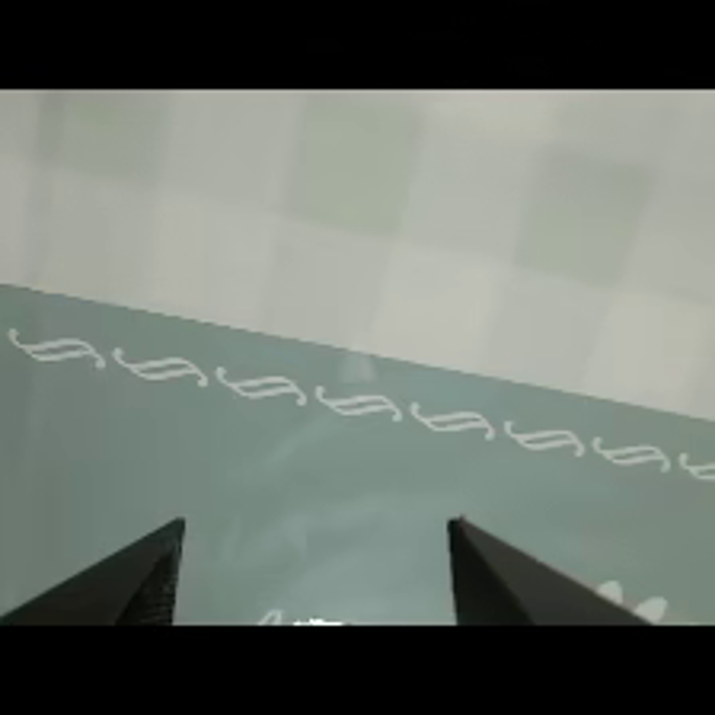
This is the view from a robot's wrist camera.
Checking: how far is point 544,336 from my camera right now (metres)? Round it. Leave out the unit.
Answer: 0.26
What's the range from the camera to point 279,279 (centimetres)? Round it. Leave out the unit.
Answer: 25
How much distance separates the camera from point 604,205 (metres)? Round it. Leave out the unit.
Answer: 0.25
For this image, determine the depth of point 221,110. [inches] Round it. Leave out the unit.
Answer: 9
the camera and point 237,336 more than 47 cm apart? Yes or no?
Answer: no
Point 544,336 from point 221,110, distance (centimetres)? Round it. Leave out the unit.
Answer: 14
